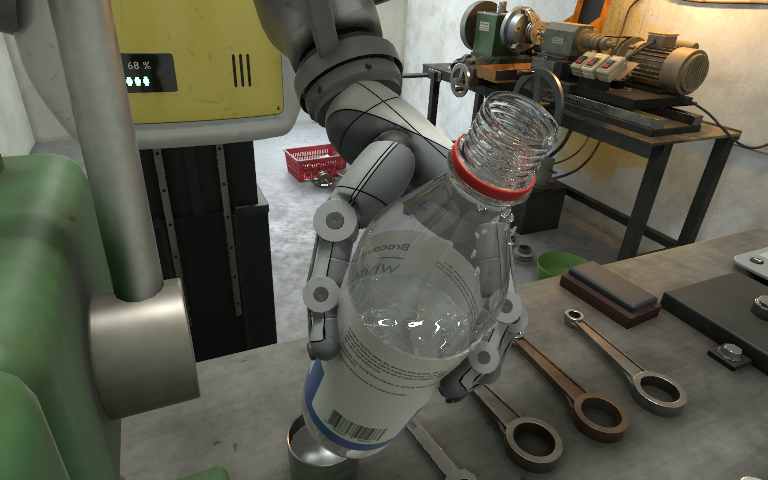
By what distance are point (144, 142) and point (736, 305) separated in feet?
2.421

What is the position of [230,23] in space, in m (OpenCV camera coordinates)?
(-0.166, -0.234, 0.525)

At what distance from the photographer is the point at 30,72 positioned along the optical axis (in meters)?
0.494

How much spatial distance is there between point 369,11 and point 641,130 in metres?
1.925

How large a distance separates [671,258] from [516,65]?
2.136 meters

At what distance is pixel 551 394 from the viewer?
0.493 m

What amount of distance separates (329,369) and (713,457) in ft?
1.280

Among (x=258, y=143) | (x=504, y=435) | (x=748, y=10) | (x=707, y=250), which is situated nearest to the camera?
(x=504, y=435)

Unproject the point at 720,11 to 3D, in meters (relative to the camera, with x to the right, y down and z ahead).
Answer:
(1.469, -0.997, 2.117)

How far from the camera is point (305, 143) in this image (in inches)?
163.14

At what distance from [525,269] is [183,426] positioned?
7.285 feet

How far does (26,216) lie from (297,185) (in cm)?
323.0

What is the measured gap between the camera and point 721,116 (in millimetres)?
2181

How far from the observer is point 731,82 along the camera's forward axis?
212.1cm

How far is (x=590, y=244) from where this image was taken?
274.4 centimetres

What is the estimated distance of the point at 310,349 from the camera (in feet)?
0.776

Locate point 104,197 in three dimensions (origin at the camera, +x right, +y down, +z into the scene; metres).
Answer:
(-0.077, -0.012, 0.133)

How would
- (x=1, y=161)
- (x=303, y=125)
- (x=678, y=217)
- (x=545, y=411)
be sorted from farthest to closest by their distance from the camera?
(x=303, y=125) > (x=678, y=217) > (x=545, y=411) > (x=1, y=161)

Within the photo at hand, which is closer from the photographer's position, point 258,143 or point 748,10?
point 748,10

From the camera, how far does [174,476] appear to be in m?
0.394

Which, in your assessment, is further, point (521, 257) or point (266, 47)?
point (521, 257)

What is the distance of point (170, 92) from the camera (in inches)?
20.85
